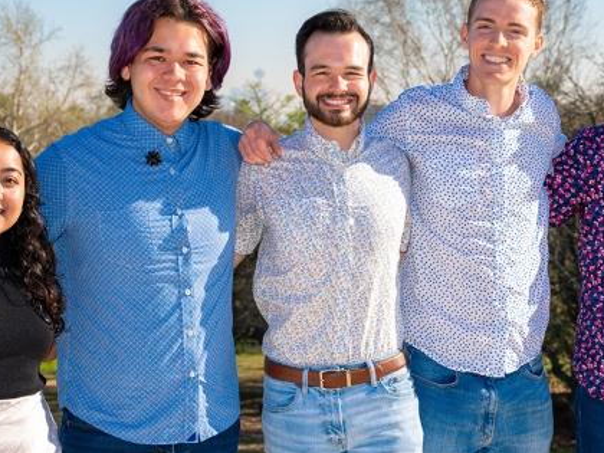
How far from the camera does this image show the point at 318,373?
13.3ft

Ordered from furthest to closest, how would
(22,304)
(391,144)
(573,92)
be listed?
1. (573,92)
2. (391,144)
3. (22,304)

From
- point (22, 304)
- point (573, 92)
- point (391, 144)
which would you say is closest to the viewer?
point (22, 304)

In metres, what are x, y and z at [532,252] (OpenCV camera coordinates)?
(0.98, 0.11, 4.41)

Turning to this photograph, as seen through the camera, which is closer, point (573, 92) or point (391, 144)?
point (391, 144)

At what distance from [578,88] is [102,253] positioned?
18202 mm

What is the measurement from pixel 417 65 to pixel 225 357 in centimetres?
3309

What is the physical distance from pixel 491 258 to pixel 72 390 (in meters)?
1.74

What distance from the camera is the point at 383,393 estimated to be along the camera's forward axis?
160 inches

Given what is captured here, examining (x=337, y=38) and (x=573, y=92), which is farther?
(x=573, y=92)

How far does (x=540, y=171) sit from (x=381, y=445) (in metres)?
1.37

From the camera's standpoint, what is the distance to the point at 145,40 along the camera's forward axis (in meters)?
4.05

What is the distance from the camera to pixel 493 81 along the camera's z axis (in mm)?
4442

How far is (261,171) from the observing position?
4.23m

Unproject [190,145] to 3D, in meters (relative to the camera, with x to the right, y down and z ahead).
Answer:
(-0.44, -0.32, 4.19)

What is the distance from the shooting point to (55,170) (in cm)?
398

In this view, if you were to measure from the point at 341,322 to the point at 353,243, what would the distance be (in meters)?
0.31

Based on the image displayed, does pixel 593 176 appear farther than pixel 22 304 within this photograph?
Yes

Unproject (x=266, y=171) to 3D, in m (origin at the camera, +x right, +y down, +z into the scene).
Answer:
(-0.14, -0.22, 4.22)

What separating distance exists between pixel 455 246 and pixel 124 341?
1.39 m

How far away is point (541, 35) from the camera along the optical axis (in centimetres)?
474

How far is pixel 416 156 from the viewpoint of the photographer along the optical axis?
443cm

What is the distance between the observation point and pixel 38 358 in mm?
3826
